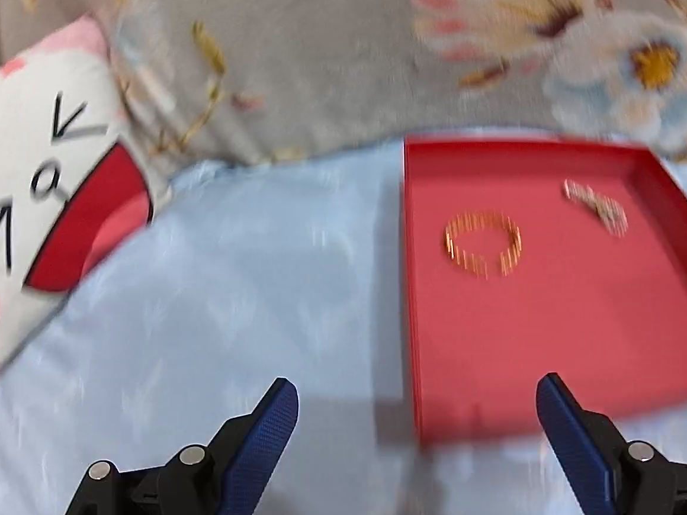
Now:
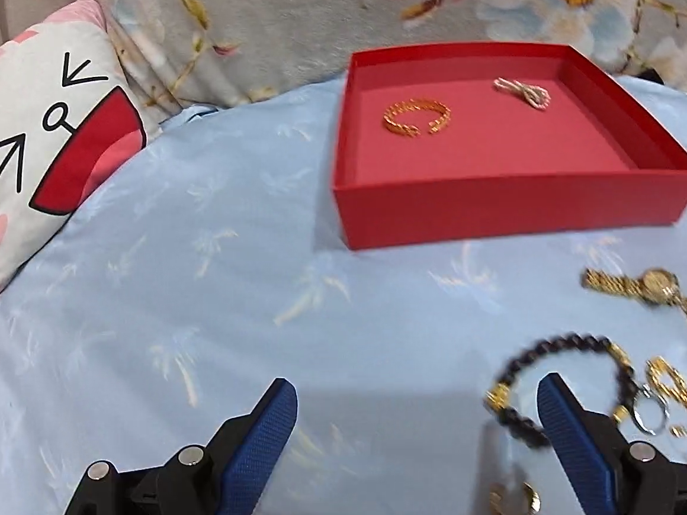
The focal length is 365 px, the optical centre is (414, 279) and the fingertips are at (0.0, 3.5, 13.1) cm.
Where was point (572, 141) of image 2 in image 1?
[650, 287]
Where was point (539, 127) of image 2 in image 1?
[615, 263]
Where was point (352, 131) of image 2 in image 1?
[411, 255]
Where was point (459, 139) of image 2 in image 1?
[529, 277]
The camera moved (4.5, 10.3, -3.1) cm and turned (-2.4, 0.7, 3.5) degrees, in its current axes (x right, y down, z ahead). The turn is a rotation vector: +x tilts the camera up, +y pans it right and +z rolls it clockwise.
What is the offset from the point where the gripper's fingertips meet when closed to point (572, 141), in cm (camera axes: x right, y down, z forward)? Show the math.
Same point in image 1: (650, 287)
Lens distortion: too large to triangulate
Depth by eye ~ 28.1 cm
Right of the camera ~ 13.8 cm
Down from the camera ~ -12.1 cm
Offset = (right, down, depth) - fingertips = (13.8, -12.1, 28.1) - (0.0, 3.5, 13.1) = (13.8, -15.6, 15.0) cm
Between the fingers? no
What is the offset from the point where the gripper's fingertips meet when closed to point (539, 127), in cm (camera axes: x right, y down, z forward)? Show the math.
Same point in image 1: (615, 263)
Lens distortion: too large to triangulate
Depth by eye ~ 29.5 cm
Right of the camera ~ 11.3 cm
Down from the camera ~ -13.7 cm
Offset = (right, down, depth) - fingertips = (11.3, -13.7, 29.5) - (0.0, 3.5, 13.1) = (11.3, -17.2, 16.4) cm
Between the fingers? no
